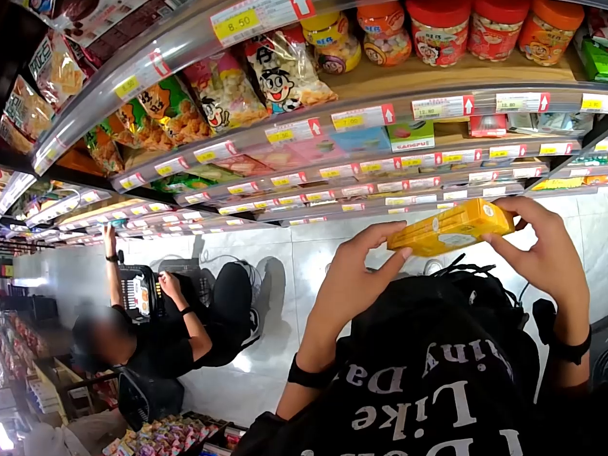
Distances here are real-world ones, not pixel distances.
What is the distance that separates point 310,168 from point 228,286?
2.806 feet

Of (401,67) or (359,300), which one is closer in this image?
(359,300)

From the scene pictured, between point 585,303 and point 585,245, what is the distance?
1327mm

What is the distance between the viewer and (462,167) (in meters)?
0.733

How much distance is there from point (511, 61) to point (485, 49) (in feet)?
0.188

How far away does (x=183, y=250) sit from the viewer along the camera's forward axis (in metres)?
1.962

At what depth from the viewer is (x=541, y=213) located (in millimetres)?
242

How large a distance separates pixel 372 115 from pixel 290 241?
1281 millimetres

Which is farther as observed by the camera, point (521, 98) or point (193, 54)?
point (521, 98)

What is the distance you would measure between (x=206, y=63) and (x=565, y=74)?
1.880 feet

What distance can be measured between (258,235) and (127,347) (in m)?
1.016

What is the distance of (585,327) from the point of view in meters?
0.215

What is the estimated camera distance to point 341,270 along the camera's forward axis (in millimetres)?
347

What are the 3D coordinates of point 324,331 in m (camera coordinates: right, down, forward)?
(0.022, 0.125, 0.344)

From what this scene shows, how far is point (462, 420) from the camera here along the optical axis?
17.8 cm

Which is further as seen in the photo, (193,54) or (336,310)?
(336,310)

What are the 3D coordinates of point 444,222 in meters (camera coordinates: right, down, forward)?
(0.159, -0.006, 0.312)

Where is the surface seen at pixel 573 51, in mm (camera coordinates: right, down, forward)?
(423, -298, 265)

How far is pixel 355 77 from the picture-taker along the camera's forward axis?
411 mm

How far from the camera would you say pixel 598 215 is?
0.974 meters

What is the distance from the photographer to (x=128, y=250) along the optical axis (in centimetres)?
230.5
